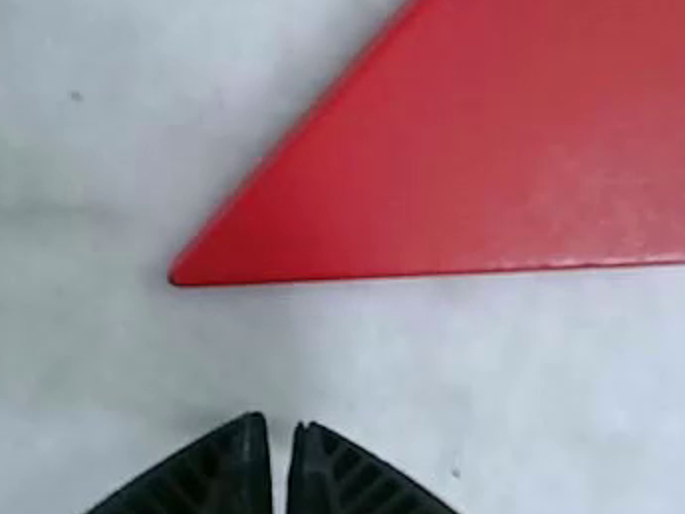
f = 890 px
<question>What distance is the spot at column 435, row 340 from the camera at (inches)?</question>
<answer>4.8 in</answer>
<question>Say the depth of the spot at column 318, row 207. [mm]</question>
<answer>112 mm</answer>
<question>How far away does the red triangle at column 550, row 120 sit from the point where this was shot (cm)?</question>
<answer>10.9 cm</answer>
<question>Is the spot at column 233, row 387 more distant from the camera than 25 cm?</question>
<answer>Nope</answer>
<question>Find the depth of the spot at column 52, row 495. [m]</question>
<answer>0.127 m</answer>
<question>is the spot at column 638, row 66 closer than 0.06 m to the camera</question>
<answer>Nope</answer>
